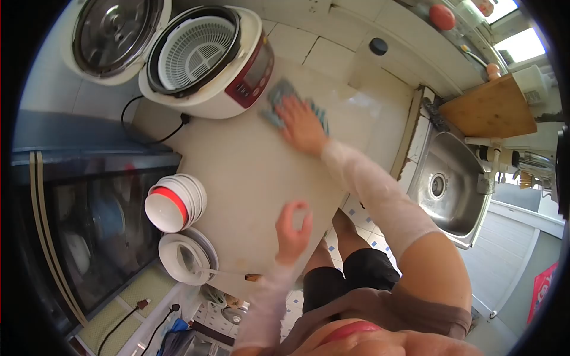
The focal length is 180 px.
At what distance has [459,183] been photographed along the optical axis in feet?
1.955

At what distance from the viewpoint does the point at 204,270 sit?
1.531ft

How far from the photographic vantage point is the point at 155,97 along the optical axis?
0.278 metres

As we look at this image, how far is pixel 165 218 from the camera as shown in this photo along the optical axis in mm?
355

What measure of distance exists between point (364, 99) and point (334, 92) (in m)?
0.092

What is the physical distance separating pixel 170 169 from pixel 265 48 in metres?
0.403

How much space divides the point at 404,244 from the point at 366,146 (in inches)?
13.23

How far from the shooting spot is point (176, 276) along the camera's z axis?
44.6 cm

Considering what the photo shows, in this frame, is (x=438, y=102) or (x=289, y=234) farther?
(x=438, y=102)

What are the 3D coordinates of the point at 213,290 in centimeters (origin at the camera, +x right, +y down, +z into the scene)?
(-48.6, 70.8, 89.4)

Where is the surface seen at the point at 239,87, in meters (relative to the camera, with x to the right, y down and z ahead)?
(-0.100, -0.171, 0.312)

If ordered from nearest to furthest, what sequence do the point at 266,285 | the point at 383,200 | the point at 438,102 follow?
the point at 383,200 < the point at 266,285 < the point at 438,102

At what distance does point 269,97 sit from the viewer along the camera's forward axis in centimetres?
46.1

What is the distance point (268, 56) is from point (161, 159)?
35.6 centimetres

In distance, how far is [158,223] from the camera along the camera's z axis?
36.3cm

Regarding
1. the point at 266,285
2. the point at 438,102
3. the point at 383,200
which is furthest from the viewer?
the point at 438,102

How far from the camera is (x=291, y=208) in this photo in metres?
0.341

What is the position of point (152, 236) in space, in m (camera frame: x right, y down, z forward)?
(-0.464, 0.200, 0.453)

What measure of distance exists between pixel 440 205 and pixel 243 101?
0.842 m

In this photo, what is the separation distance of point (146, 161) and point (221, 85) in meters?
0.239

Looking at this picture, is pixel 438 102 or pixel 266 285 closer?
pixel 266 285

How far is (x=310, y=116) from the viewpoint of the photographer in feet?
1.475
